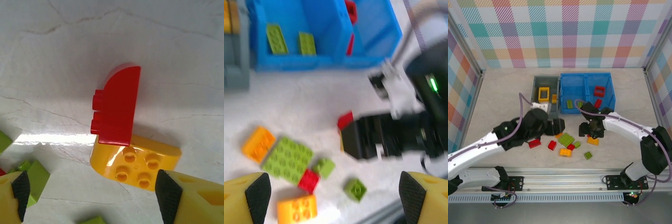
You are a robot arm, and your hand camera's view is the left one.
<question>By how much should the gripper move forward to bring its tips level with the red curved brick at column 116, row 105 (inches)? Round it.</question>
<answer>1 in</answer>
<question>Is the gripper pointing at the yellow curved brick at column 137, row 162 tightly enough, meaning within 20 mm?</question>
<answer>no</answer>
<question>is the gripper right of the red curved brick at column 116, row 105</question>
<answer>no</answer>
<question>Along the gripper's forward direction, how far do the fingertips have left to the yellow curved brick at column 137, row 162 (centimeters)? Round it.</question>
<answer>3 cm</answer>
